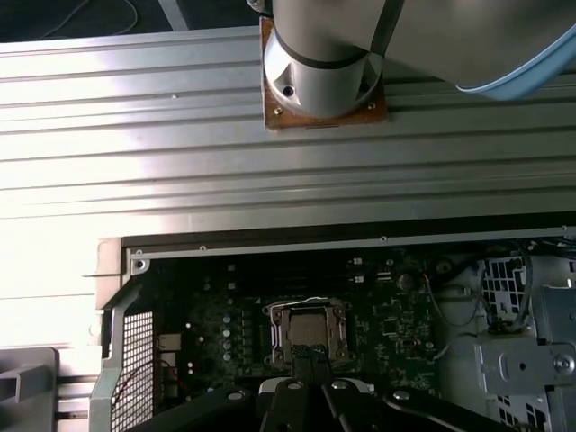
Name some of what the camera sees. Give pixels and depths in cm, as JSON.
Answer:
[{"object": "thin silver cpu cover", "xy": [280, 335], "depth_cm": 39.8}]

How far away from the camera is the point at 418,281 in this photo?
41.0 centimetres

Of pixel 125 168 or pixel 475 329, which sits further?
pixel 125 168

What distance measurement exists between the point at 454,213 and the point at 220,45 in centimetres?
38.7

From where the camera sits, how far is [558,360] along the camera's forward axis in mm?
316

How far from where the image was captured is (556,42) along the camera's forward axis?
244mm

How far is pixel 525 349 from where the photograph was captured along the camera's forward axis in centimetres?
31.6

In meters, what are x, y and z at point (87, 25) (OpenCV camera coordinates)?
(-0.849, -0.823, 1.489)

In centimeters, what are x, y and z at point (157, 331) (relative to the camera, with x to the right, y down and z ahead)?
(-14.1, 12.0, 38.0)

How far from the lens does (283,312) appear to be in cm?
40.1

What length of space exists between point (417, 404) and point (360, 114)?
1.340ft

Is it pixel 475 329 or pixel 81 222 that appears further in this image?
pixel 81 222

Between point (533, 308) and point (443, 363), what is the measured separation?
0.412 ft

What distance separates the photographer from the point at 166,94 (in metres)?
0.484

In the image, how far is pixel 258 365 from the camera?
398 millimetres

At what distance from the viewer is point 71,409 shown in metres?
0.414

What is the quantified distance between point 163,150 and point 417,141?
333mm
